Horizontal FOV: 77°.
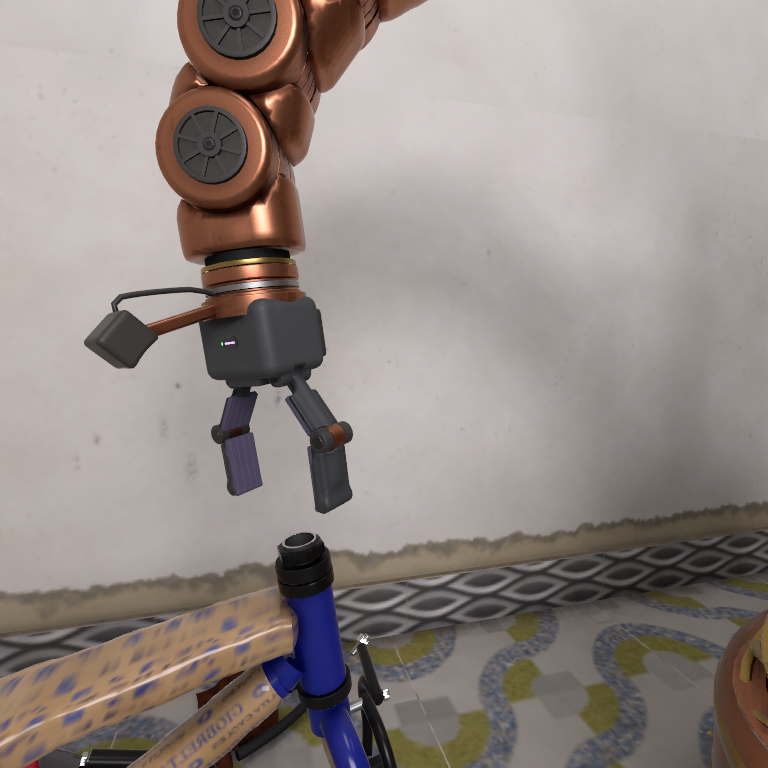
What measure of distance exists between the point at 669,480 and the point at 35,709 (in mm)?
1041

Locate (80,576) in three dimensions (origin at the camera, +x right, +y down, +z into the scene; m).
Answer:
(-0.447, 0.284, 0.710)

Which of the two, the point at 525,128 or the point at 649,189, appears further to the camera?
the point at 649,189

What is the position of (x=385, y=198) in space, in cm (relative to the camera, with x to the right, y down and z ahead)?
(0.2, -30.0, 77.8)

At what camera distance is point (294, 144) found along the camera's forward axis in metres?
0.303

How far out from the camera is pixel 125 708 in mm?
295

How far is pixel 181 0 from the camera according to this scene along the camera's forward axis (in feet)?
0.875

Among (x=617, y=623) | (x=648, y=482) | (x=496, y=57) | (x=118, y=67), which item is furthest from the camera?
(x=648, y=482)

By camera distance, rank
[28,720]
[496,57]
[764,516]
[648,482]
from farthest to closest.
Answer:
[764,516]
[648,482]
[496,57]
[28,720]

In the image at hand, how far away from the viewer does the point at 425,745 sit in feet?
1.988

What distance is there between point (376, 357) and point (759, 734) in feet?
1.997

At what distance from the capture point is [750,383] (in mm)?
1005

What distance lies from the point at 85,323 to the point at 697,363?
3.576ft

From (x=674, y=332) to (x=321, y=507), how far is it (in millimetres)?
901

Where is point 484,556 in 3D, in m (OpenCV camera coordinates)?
(0.183, 0.315, 0.879)

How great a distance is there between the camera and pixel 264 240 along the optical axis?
295 mm

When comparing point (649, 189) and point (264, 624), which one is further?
point (649, 189)

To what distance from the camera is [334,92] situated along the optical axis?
745mm

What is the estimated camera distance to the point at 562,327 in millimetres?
881

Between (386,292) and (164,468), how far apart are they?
1.444 ft

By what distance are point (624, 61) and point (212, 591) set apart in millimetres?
1155

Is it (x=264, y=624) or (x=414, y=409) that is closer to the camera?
(x=264, y=624)

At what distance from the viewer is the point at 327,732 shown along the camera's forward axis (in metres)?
0.351
